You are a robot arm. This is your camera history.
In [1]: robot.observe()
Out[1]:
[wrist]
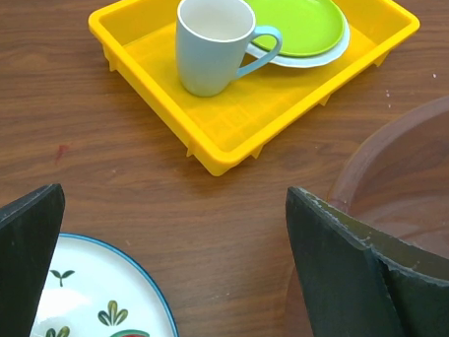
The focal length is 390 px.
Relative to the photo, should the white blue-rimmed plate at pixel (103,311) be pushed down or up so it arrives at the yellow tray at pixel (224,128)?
up
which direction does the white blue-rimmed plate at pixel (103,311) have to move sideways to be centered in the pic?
right
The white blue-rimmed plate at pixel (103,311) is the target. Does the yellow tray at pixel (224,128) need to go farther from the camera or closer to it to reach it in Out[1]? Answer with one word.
closer
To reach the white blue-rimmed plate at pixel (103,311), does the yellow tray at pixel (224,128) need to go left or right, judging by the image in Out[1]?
left
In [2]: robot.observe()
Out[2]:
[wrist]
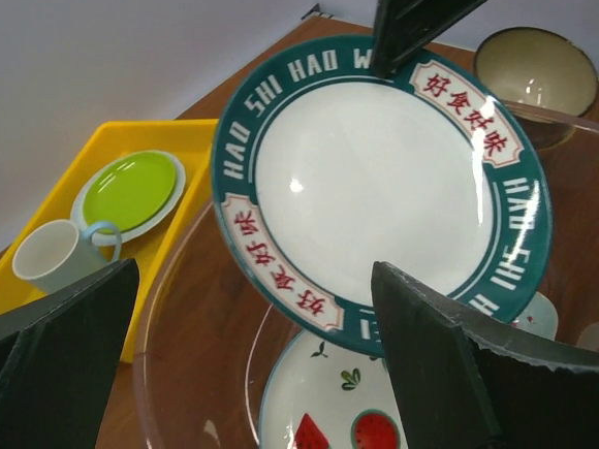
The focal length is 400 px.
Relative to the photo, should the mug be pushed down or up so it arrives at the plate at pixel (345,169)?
up
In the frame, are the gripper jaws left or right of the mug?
right
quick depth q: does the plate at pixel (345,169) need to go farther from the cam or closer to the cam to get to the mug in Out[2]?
farther
